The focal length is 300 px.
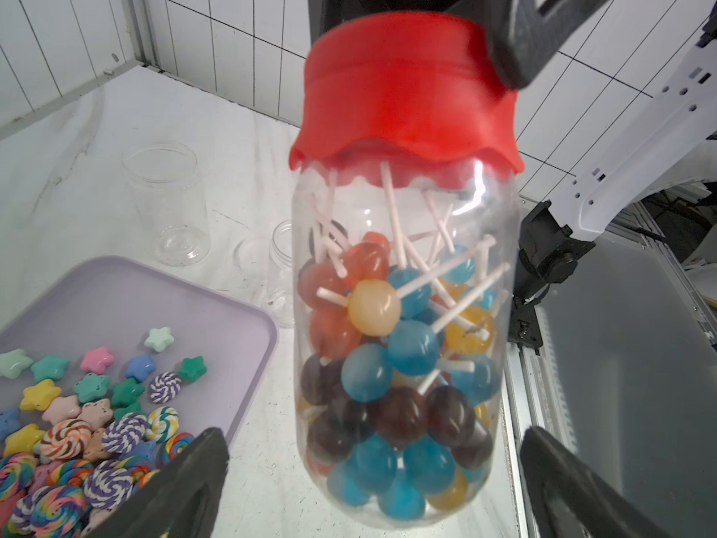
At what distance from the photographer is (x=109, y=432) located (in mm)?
240

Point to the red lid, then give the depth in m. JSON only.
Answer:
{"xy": [403, 89], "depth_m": 0.065}

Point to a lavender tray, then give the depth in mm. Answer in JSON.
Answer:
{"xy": [202, 298], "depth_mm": 348}

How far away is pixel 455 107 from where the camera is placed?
6.6 cm

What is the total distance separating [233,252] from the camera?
0.40 metres

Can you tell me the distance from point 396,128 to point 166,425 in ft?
0.99

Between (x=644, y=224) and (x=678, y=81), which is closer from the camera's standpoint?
(x=678, y=81)

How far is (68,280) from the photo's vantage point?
31.7cm

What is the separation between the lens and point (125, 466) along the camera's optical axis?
231 millimetres

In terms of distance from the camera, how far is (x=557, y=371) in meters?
0.43

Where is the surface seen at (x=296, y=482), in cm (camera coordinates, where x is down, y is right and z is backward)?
(17.9, -5.5, -27.3)

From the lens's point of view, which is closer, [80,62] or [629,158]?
[629,158]

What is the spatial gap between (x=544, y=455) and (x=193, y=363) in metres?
0.30

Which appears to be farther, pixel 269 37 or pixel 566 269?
pixel 269 37

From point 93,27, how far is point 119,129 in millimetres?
190

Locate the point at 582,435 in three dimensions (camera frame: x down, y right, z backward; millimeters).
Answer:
(204, 293, -385)

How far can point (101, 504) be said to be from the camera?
8.61 inches

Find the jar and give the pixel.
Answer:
[403,325]

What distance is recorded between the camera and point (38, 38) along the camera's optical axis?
1.433ft

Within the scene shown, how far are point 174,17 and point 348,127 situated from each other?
2.475 feet
